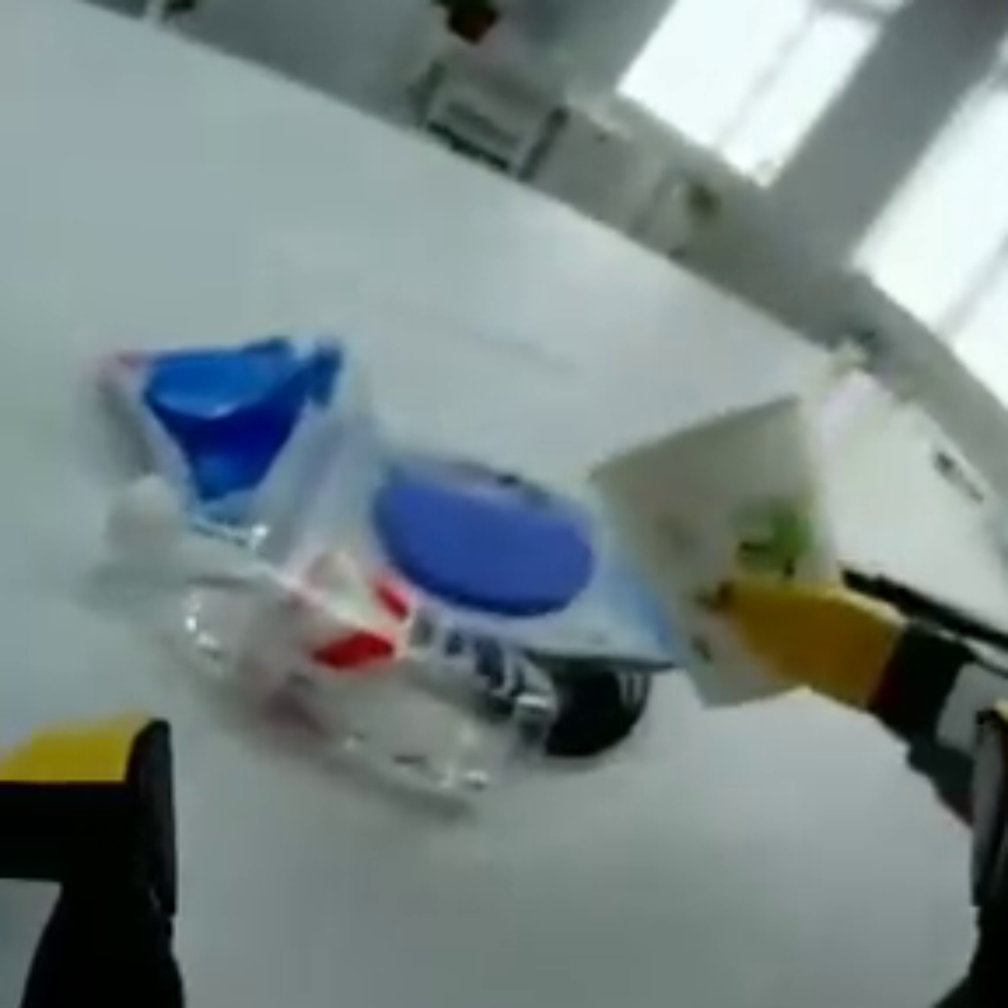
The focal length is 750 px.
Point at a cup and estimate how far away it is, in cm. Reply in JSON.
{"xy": [715, 502], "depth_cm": 20.1}
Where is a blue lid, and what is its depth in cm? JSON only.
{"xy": [491, 544], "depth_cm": 35.3}
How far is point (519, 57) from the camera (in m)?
3.017
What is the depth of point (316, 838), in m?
0.215
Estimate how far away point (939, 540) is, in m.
0.974
